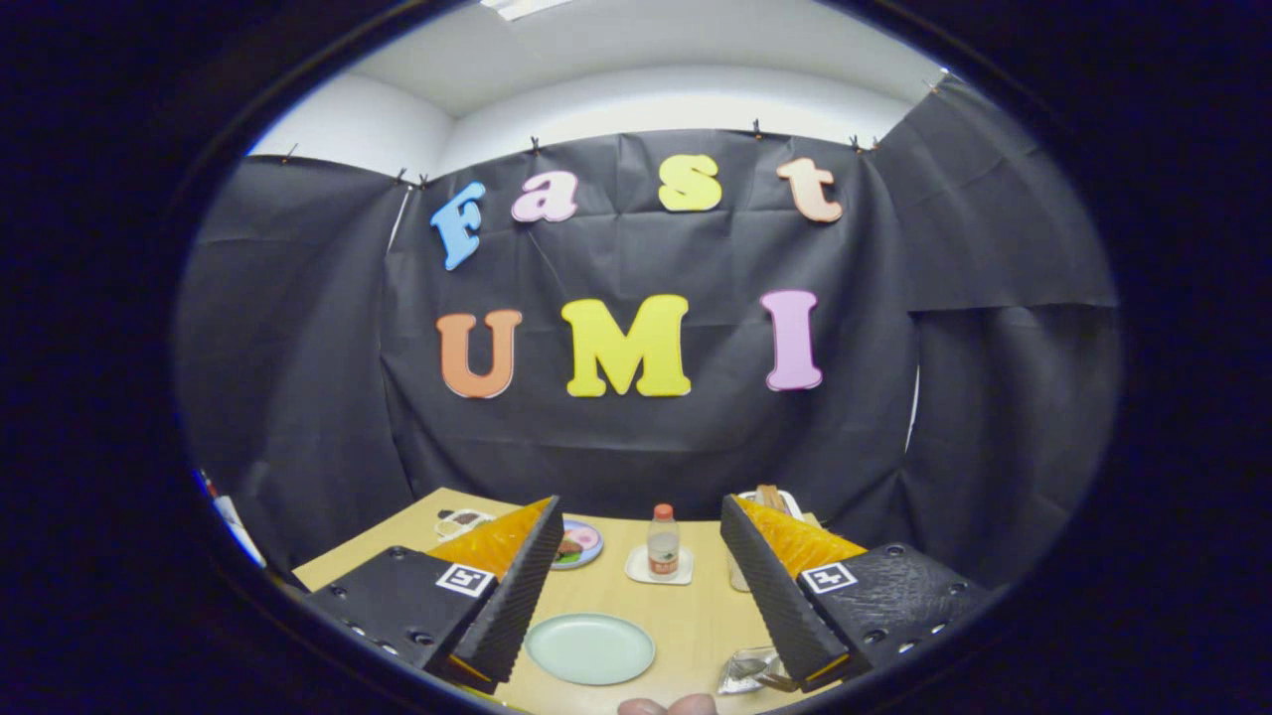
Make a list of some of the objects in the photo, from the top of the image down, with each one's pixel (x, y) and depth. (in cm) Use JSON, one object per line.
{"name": "orange foam letter", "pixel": [807, 181], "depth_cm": 77.4}
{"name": "yellow foam letter", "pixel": [689, 182], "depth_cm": 84.8}
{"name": "pink foam letter", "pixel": [550, 196], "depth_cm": 89.4}
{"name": "blue foam letter", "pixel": [453, 220], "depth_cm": 92.0}
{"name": "orange foam letter", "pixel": [454, 329], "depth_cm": 91.7}
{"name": "yellow foam letter", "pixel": [652, 339], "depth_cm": 87.3}
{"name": "purple foam letter", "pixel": [794, 368], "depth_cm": 81.0}
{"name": "clear plastic bottle", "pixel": [663, 543], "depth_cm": 46.7}
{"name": "colourful round plate", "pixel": [592, 543], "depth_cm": 62.7}

